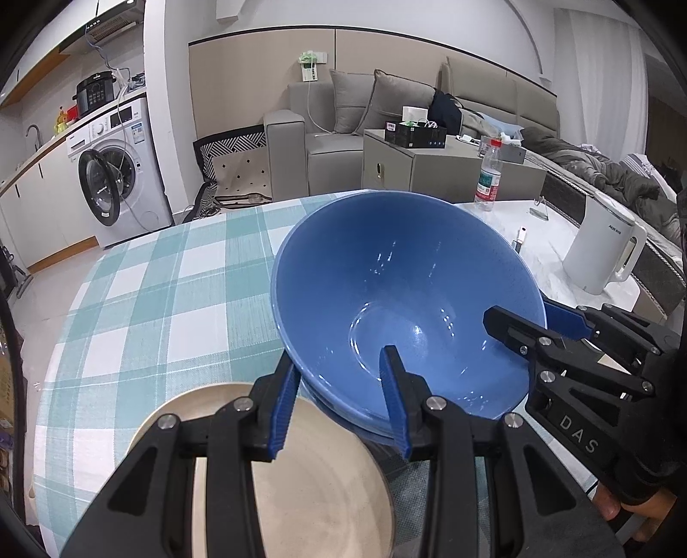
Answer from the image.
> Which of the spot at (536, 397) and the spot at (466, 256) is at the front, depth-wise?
The spot at (536, 397)
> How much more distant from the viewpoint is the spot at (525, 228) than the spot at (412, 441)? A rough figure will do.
Roughly 585mm
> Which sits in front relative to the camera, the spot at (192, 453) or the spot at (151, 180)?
The spot at (192, 453)
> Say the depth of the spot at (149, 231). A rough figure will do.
Roughly 1296mm
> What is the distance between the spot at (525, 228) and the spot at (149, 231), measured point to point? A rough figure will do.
Roughly 1878mm
